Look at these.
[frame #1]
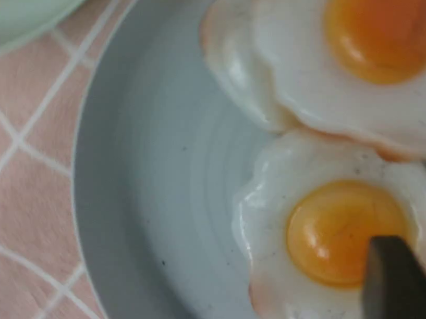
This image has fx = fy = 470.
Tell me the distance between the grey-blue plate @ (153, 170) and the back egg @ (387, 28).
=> roughly 9.4 centimeters
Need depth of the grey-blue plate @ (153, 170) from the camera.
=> roughly 17.6 centimeters
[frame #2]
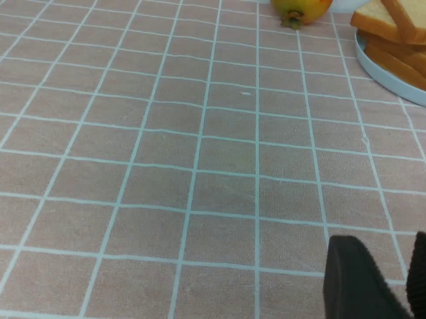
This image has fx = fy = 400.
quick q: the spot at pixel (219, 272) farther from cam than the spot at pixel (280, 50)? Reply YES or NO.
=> NO
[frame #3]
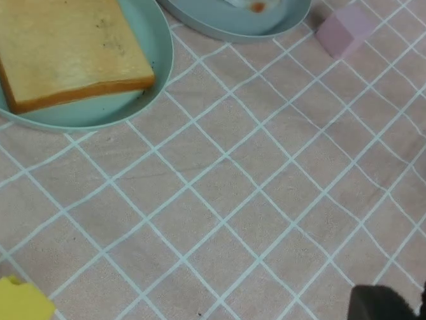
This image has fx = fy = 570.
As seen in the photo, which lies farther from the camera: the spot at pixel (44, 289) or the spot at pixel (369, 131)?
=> the spot at pixel (369, 131)
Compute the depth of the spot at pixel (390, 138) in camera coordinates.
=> roughly 56.5 centimeters
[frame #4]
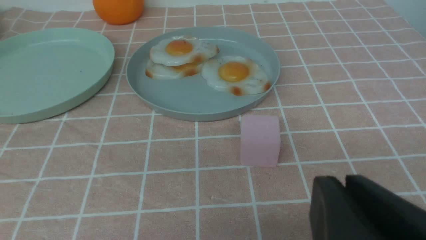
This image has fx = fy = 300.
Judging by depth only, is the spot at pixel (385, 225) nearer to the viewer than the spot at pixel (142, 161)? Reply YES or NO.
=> YES
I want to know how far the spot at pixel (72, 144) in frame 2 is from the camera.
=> roughly 29.8 centimeters
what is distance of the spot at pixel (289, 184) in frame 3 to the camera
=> roughly 48.5 centimeters
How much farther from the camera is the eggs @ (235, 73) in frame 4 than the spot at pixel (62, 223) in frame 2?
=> 11.9 centimeters
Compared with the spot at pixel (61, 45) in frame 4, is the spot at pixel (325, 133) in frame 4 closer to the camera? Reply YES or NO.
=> YES
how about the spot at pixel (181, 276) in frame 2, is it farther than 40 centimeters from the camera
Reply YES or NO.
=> NO
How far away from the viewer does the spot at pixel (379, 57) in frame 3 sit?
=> roughly 62.4 centimeters
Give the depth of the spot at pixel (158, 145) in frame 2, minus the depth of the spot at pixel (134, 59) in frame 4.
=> -7.9 centimeters
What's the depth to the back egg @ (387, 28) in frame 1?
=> roughly 12.3 centimeters
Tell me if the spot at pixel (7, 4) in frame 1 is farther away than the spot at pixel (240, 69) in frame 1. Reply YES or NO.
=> YES
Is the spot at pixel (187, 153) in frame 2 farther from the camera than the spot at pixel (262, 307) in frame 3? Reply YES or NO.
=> NO
